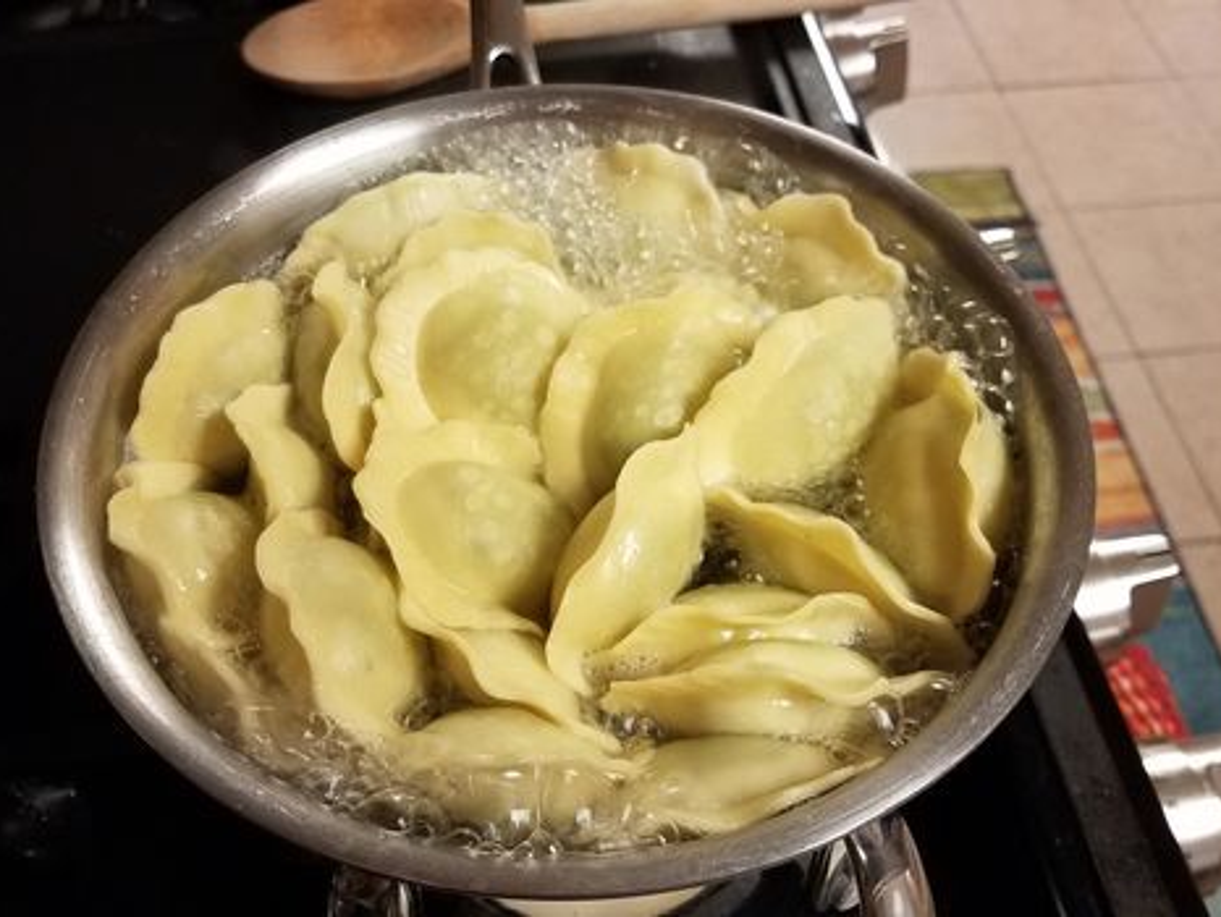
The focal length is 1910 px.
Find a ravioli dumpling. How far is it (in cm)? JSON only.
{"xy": [769, 695], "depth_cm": 51.0}
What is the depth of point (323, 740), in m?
0.512
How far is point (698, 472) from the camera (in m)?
0.553
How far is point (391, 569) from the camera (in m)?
0.539
